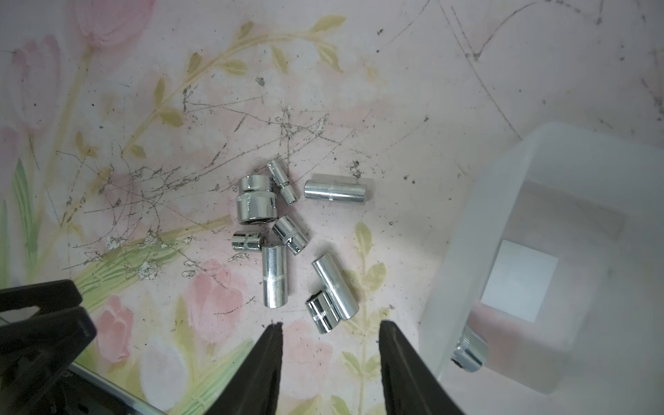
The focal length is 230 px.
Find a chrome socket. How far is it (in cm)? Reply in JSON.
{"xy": [287, 229], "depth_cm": 18.4}
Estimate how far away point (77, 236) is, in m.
0.254
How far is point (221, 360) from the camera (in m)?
0.219
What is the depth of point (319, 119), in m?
0.192
